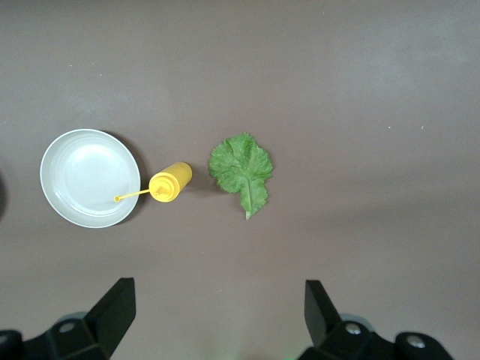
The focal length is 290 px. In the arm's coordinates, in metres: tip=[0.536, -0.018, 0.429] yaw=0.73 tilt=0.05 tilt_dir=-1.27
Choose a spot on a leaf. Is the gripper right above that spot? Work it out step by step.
Leaf: pixel (241, 169)
Spot straight below the gripper: (238, 179)
Error right in the picture ~ 0.007 m
Error up in the picture ~ 0.019 m
Picture right, in the arm's axes = (cos(yaw), sin(yaw)) = (cos(0.73), sin(0.73)) = (0.745, 0.667)
Picture up, in the arm's axes = (-sin(yaw), cos(yaw)) = (-0.667, 0.745)
Move = error right * picture right + error up * picture up = 0.007 * (0.745, 0.667) + 0.019 * (-0.667, 0.745) = (-0.007, 0.019) m
Target = tip + move = (0.536, -0.018) + (-0.007, 0.019) = (0.529, 0.001) m
Length of the move = sqrt((-0.007)**2 + 0.019**2) = 0.02025 m
Lined up (within 0.02 m)? 0.02025 >= 0.02, so no
